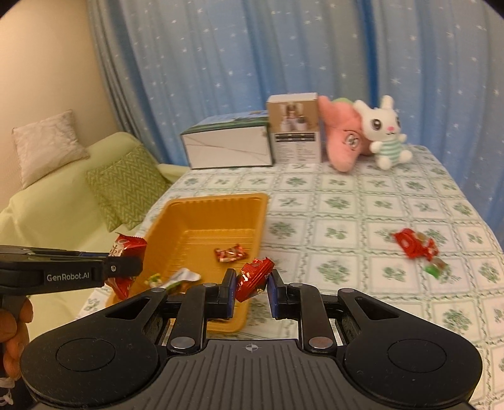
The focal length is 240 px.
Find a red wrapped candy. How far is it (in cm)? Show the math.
Pixel: (230, 254)
Edges: (217, 257), (245, 251)
Size in the image = √((245 - 217)² + (257 - 251)²) = 29 px
Real size ≈ 4.9 cm
Distance = focal length · real size / size in the image = 240 · 4.9 / 29 = 40.6 cm
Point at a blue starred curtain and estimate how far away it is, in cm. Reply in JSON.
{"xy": [252, 63], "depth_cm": 82.1}
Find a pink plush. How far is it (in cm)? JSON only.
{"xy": [341, 139], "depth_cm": 56.7}
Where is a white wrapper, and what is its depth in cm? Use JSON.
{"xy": [182, 278], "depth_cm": 36.9}
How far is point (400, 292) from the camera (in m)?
0.286
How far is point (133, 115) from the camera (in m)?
1.305
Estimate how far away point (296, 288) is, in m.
0.098
